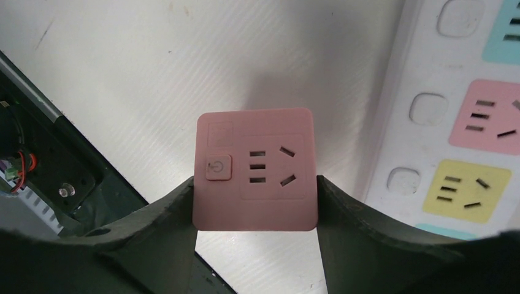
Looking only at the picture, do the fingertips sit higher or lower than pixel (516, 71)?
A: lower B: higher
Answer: A
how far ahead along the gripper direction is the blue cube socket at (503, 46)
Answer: 0.024 m
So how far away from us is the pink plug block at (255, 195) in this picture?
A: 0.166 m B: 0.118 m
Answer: B
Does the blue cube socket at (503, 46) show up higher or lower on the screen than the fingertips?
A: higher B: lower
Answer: A
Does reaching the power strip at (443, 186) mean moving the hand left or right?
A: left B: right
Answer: B
